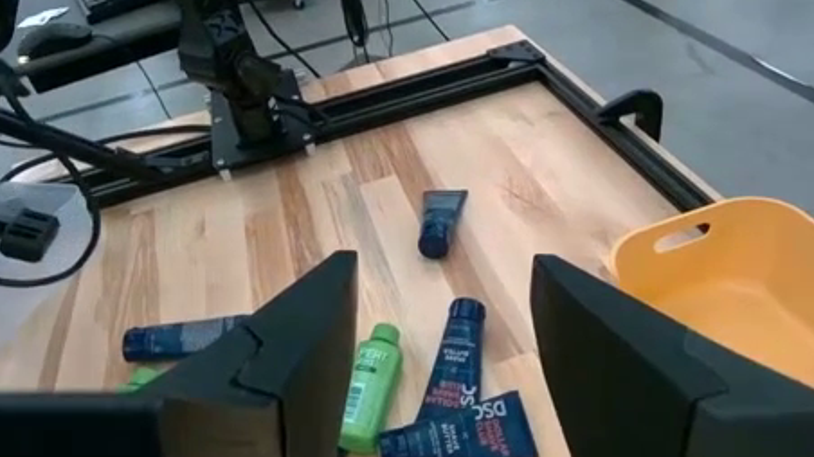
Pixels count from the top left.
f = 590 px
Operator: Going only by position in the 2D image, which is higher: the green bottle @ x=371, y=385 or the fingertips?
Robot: the fingertips
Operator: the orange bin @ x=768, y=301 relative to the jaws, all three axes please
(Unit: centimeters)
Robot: right by 27.7 / down by 18.9 / forward by 28.7
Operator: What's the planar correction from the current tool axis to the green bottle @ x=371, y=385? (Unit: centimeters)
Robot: left by 2.4 / down by 23.5
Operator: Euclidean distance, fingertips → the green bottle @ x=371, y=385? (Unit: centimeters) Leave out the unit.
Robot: 34.2
